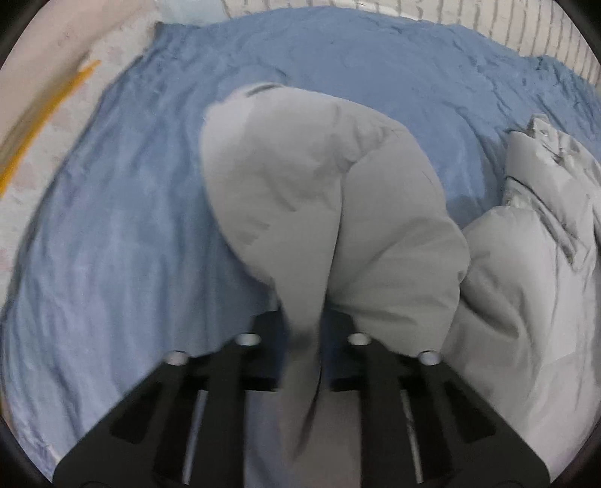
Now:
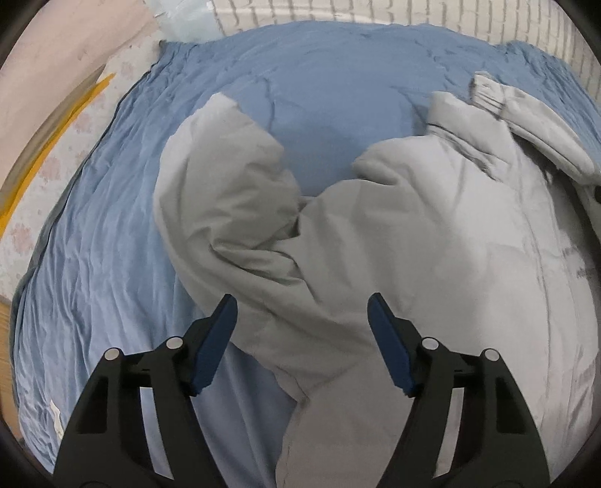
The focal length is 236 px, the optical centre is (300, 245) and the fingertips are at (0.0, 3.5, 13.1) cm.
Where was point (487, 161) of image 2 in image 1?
[572, 248]
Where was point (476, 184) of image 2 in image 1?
[565, 286]
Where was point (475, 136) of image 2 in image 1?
[566, 212]
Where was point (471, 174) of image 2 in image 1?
[562, 273]
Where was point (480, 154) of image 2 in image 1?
[566, 237]
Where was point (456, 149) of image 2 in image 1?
[546, 227]
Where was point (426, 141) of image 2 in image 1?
[530, 227]
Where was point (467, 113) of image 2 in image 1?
[560, 179]
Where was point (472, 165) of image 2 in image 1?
[561, 256]
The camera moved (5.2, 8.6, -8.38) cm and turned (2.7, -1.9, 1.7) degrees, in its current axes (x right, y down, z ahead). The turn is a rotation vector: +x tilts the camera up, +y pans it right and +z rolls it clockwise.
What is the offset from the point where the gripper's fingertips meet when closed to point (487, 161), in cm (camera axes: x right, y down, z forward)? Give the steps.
Same point in image 1: (572, 248)
Lens distortion: too large to triangulate
Estimated depth ≈ 17.6 cm
Right of the camera ≈ 19.6 cm
Down from the camera ≈ -8.7 cm
Offset = (right, down, depth) - fingertips = (19.6, -8.7, 17.6) - (0.0, 3.5, 13.1) = (19.6, -12.2, 4.5) cm
If I closed now, would that point be between the fingertips? no
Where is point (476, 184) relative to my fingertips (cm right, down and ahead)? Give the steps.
Same point in image 1: (565, 286)
Lens distortion: too large to triangulate
Estimated depth ≈ 16.1 cm
Right of the camera ≈ 15.7 cm
Down from the camera ≈ -5.4 cm
Offset = (right, down, depth) - fingertips = (15.7, -5.4, 16.1) - (0.0, 3.5, 13.1) = (15.7, -8.9, 3.0) cm
If I closed now, would that point be between the fingertips? no
